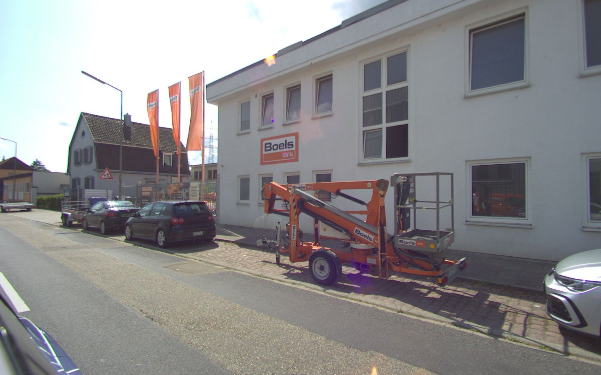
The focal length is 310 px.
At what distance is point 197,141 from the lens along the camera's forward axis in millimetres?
16519

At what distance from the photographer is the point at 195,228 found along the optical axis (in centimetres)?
952

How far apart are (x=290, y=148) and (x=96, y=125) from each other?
104 feet

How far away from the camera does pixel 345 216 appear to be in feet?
19.2

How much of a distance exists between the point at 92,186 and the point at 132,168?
409 centimetres

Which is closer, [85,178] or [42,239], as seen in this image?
[42,239]

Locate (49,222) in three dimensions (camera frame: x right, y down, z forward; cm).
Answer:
(-1314, 189, 1668)

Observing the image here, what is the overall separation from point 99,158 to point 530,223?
35691 millimetres

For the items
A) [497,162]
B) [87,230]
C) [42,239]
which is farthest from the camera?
[87,230]

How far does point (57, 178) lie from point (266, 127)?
3924 centimetres

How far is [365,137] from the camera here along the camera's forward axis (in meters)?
9.17

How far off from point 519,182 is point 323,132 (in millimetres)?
5365

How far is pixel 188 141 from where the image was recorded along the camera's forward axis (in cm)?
1675

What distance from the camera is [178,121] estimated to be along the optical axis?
1802 cm

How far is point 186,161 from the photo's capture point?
39580 millimetres

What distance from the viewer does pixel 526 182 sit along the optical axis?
6487 mm

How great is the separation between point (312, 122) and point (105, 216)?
914cm

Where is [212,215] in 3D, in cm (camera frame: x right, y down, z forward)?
(-270, 93, 1010)

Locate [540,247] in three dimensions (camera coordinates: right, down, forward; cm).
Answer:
(487, 119, 621)

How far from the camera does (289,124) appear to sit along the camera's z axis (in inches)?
434

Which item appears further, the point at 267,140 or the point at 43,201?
the point at 43,201

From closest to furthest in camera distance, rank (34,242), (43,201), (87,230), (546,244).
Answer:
(546,244), (34,242), (87,230), (43,201)

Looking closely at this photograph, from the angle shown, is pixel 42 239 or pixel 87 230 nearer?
pixel 42 239
